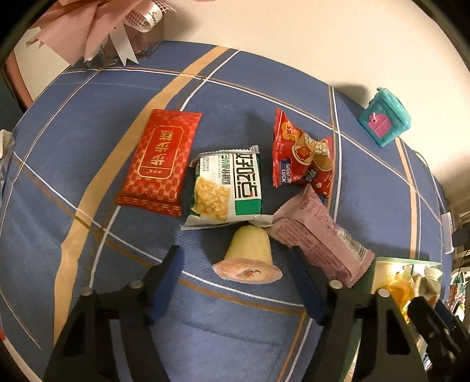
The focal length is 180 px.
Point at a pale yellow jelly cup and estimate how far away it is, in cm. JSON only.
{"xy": [249, 257], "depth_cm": 10.7}
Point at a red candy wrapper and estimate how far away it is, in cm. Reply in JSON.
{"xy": [303, 159], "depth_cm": 14.2}
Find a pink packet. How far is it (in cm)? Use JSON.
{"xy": [317, 238], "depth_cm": 12.2}
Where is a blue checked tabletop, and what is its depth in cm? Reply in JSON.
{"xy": [88, 264], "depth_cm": 11.4}
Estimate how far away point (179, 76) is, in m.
0.205
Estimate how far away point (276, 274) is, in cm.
11.4
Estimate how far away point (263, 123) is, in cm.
19.3
